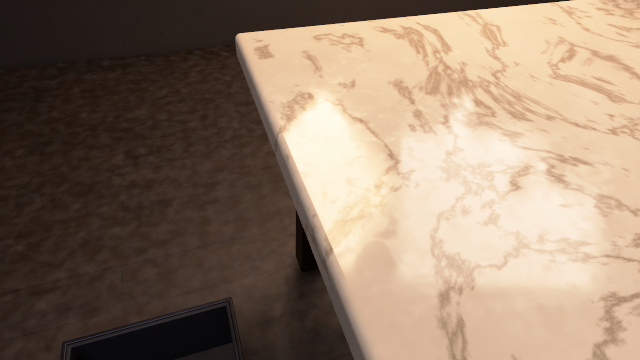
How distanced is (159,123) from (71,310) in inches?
35.63

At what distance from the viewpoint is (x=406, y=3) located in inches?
100.67

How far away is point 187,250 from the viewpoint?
1.320 meters

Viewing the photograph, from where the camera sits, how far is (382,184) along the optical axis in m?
0.534

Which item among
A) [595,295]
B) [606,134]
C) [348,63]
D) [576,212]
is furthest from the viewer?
[348,63]

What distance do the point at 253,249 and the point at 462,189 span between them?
930 millimetres

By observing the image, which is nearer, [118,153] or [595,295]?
[595,295]

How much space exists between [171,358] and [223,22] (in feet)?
6.042

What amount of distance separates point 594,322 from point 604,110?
0.444m

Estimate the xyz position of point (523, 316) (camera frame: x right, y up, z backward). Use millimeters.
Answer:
(209, -140, -407)

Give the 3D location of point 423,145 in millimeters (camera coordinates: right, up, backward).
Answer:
(156, 52, -597)

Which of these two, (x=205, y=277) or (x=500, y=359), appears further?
(x=205, y=277)

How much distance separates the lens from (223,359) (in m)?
1.065

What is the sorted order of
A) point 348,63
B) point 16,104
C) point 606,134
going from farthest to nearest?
point 16,104
point 348,63
point 606,134

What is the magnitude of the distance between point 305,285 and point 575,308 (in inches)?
35.87

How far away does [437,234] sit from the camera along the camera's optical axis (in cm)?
47.7

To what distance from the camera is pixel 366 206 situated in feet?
1.654

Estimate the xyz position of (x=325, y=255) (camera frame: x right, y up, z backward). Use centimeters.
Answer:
(0.6, -8.7, -45.5)

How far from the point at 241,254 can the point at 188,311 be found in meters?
0.391

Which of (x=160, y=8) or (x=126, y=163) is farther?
(x=160, y=8)

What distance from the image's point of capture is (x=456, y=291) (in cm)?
42.4

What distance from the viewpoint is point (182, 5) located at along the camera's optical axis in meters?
2.133

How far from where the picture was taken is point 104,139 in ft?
5.581
